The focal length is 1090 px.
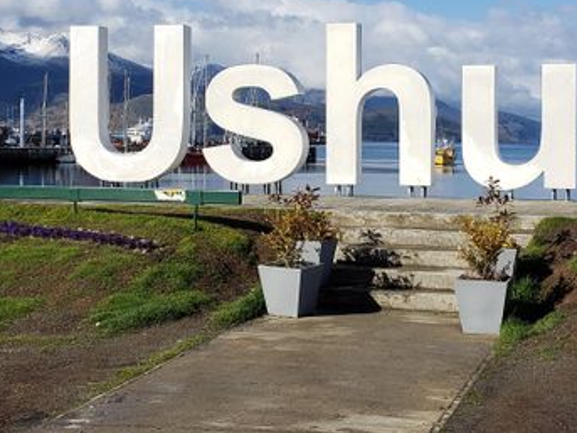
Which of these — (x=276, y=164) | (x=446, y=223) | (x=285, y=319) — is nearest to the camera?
(x=285, y=319)

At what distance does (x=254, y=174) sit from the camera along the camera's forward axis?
2334 cm

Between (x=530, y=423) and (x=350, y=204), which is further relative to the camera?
(x=350, y=204)

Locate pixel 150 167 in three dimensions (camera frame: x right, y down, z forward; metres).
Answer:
(-2.87, -1.02, 22.93)

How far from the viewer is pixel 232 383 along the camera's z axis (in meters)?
12.2

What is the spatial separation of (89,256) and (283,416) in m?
8.89

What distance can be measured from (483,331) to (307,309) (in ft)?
9.52

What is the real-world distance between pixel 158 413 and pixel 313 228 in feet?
23.3

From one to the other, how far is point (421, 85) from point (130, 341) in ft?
33.1

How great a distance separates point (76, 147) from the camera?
931 inches

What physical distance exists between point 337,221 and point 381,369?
729 centimetres

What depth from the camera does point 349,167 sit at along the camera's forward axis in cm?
2325

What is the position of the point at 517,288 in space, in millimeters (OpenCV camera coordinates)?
(3367, 1063, 15991)

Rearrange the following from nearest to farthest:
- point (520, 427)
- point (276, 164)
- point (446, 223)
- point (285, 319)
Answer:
point (520, 427)
point (285, 319)
point (446, 223)
point (276, 164)

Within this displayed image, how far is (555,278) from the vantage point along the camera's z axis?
16.7 metres

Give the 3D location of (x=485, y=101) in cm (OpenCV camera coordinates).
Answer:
(404, -234, 2215)

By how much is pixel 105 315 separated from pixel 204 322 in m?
1.49

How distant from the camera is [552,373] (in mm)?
12348

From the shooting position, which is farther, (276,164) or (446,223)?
(276,164)

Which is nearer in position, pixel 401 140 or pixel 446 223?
pixel 446 223

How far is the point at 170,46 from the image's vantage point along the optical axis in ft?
74.4

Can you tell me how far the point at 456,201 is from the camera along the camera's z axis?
23.8 m

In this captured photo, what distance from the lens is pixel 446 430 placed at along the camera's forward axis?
32.9 feet
